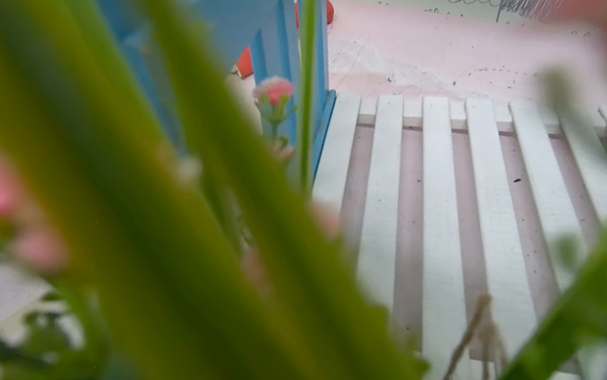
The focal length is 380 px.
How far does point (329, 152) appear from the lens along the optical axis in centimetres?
25.4

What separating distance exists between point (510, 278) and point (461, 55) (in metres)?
0.264

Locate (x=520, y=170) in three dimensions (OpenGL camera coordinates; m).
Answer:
(0.135, 0.011, -0.231)

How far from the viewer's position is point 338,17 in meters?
0.463

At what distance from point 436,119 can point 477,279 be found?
5.05 inches

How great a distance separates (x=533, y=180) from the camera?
0.220 m

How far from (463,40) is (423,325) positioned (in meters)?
0.327

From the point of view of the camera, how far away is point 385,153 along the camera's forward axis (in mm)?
250

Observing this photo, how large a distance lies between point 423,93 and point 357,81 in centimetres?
6.2

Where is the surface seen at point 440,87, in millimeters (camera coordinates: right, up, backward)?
(122, 83, -337)

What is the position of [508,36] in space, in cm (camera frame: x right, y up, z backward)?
(21.5, 14.9, -39.8)

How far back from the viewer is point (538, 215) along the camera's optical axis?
0.663 feet

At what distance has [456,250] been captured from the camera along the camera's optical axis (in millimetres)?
190

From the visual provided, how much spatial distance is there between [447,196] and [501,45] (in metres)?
0.244

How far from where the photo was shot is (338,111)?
287 millimetres

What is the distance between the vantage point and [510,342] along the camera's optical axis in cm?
15.4

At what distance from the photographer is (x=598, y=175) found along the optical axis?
0.715 ft
